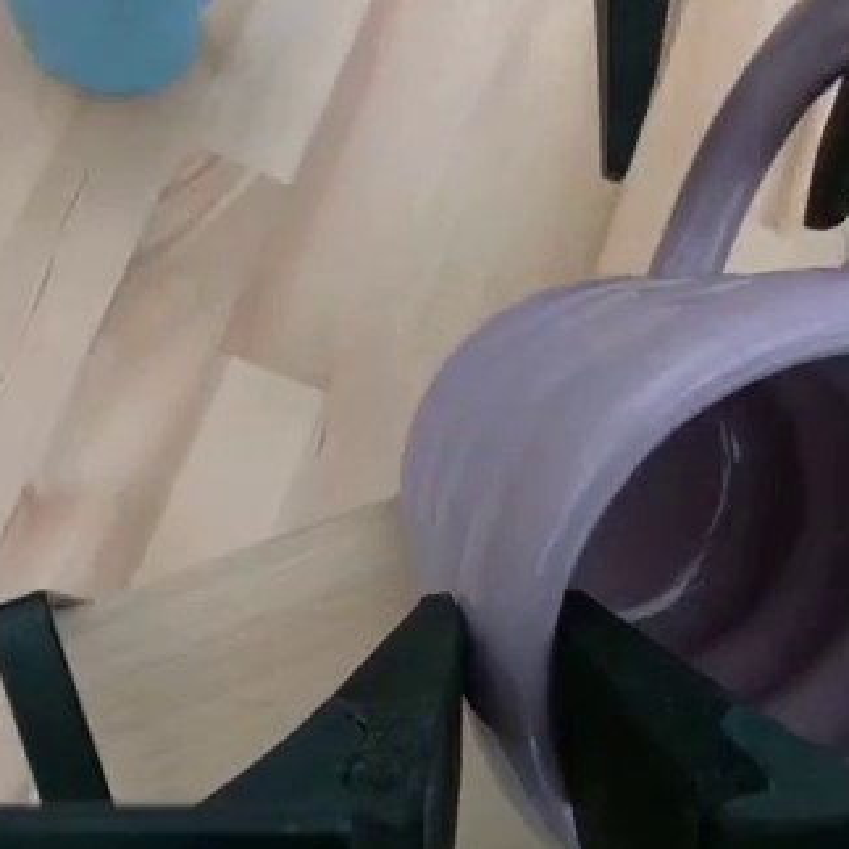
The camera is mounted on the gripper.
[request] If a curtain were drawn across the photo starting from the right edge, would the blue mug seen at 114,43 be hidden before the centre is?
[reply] no
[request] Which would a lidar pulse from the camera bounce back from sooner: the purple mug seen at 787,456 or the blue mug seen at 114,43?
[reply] the purple mug
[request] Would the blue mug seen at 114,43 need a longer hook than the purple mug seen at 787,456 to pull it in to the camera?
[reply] yes
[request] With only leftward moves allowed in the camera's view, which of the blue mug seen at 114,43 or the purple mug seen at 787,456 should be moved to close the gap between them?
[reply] the purple mug
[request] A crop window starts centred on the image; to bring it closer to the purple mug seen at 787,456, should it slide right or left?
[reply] right
